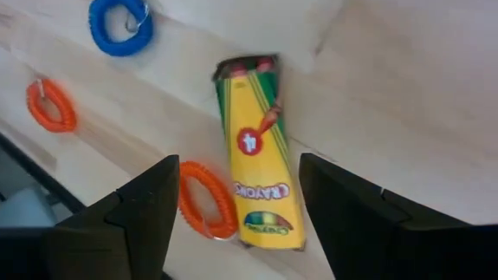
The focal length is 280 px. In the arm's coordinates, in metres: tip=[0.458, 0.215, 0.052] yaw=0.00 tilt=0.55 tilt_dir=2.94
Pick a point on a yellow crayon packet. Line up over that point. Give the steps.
Yellow crayon packet: at (257, 184)
Where the gripper would land: (280, 142)
Offset right in the image ≈ -0.010 m
Offset up in the image ≈ -0.024 m
Image right, in the arm's axes = (cos(yaw), sin(yaw)) = (cos(0.00), sin(0.00)) = (1.000, 0.000)
Image up, in the arm's axes = (-sin(yaw), cos(yaw)) = (0.000, 1.000)
Move = offset right · image right + offset up · image up = -0.010 · (1.000, 0.000) + (-0.024) · (0.000, 1.000) = (-0.010, -0.024) m
Target = tip + move = (0.458, 0.215) + (-0.010, -0.024) = (0.448, 0.191) m
Length of the move = √((-0.010)² + (-0.024)²) = 0.026 m
Lined up to begin with (within 0.02 m)? 0.026 ≥ 0.02, so no
